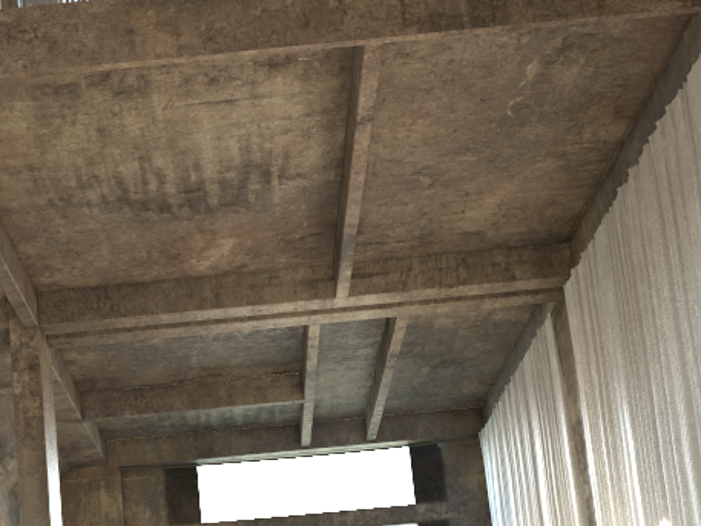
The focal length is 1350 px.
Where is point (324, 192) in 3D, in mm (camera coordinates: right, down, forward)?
(-358, -909, 18536)

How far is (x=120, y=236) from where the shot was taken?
1906 cm

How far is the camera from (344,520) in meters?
29.0

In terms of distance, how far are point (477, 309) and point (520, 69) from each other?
6.47 m

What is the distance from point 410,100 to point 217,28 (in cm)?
326

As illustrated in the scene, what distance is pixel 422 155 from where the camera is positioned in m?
17.9

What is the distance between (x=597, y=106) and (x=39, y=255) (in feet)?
25.7

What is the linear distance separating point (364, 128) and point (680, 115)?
3.40 meters

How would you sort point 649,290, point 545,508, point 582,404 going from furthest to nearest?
1. point 545,508
2. point 582,404
3. point 649,290

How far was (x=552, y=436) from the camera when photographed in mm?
22114

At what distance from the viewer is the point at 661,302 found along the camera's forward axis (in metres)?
16.4

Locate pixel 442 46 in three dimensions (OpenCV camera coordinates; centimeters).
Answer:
(96, -227, 1547)

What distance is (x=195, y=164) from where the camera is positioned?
17319mm

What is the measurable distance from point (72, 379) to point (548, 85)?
11.7 metres

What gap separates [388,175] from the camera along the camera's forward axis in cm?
1830

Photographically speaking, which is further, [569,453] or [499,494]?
[499,494]

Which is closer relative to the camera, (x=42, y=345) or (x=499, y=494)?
(x=42, y=345)

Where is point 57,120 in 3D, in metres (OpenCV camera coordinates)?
(-3.36, -1.62, 15.85)

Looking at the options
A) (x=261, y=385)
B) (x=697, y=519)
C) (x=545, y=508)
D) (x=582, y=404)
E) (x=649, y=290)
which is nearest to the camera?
(x=697, y=519)

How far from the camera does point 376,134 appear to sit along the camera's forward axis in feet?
56.3

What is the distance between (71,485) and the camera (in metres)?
28.7

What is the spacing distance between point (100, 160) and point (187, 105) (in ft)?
5.36
